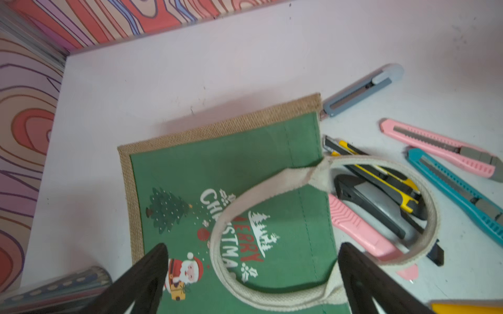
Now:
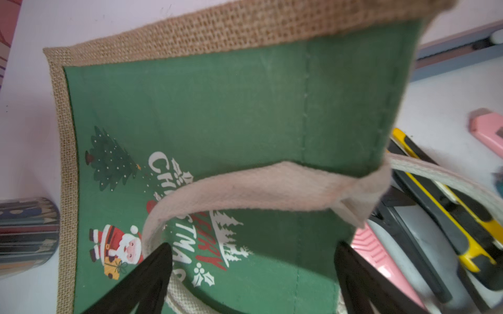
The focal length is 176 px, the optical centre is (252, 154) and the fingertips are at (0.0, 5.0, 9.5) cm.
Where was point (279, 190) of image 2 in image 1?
[285, 182]
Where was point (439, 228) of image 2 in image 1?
[384, 192]
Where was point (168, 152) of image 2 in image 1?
[215, 187]
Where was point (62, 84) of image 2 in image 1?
[128, 166]
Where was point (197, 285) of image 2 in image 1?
[246, 280]
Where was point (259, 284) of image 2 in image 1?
[289, 263]
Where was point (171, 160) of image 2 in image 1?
[219, 190]
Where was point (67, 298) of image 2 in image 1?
out of view
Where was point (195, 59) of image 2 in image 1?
[235, 134]
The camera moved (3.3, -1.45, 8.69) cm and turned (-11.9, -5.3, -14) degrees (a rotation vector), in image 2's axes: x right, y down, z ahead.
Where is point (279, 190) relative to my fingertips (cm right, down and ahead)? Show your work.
In image 1: (285, 182)
Lens distortion: small
Without the rotation = (285, 182) rotated by (11.9, 5.3, 14) degrees = (298, 155)
Disparity in y = 155 − 190 = -35 px
Pixels from centre = 155 − 154 = 1 px
Depth = (focal length × move down − pixels from centre × move ahead) ÷ disparity = (176 × (-1.45) − 1 × 8.69) ÷ (-35) = (-255.2 − 8.69) ÷ (-35) = -263.89 ÷ (-35) = 7.5 cm
Right of the camera = (x − centre x) × depth ÷ focal length = (279 − 252) × 7.5 ÷ 176 = 1.2 cm
Down from the camera = (y − centre y) × depth ÷ focal length = (190 − 154) × 7.5 ÷ 176 = 1.5 cm
Offset = (right, down, depth) − fingertips = (1.2, 1.5, 7.5) − (0.0, 5.0, 9.5) = (1.2, -3.5, -2.0) cm
Between the fingers? no
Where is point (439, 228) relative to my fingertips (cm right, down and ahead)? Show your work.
In image 1: (384, 192)
Lens distortion: small
Without the rotation = (384, 192) rotated by (11.9, 5.3, 14) degrees = (395, 190)
Disparity in x = 395 − 439 = -44 px
Pixels from centre = 395 − 252 = 143 px
Depth = (focal length × move right − pixels from centre × move ahead) ÷ disparity = (176 × 3.3 − 143 × 8.69) ÷ (-44) = (580.8 − 1242.67) ÷ (-44) = -661.87 ÷ (-44) = 15.0 cm
Right of the camera ≈ 16.0 cm
Down from the camera ≈ 6.0 cm
Offset = (right, down, depth) − fingertips = (16.0, 6.0, 15.0) − (0.0, 5.0, 9.5) = (16.0, 1.0, 5.5) cm
Between the fingers? no
